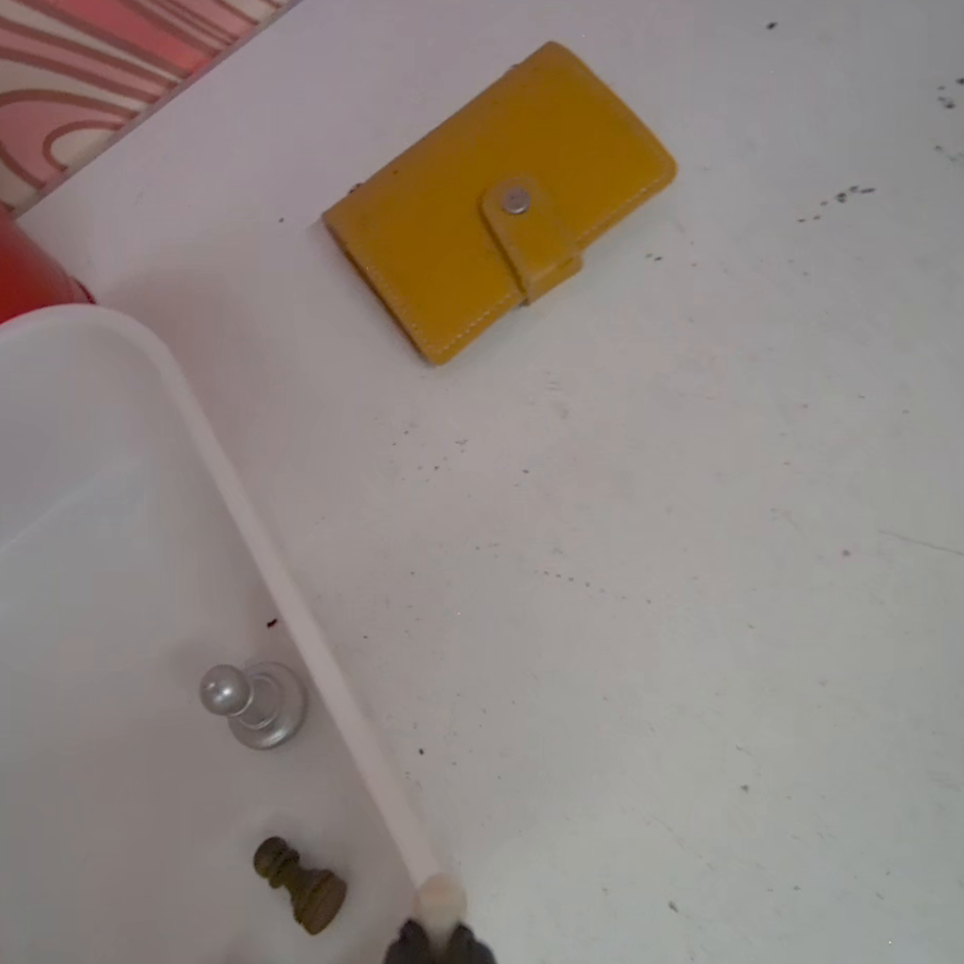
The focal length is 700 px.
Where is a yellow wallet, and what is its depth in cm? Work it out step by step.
Pixel: (465, 228)
Edge pixels: (379, 295), (626, 107)
Apparent span = sqrt((626 - 379)**2 + (295 - 107)**2) = 310 px
Actual span ~ 10.5 cm
Depth = focal length * actual span / apparent span = 700 * 10.5 / 310 = 23.7 cm
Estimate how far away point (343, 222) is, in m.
0.258
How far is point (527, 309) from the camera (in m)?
0.248
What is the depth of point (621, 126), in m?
0.242
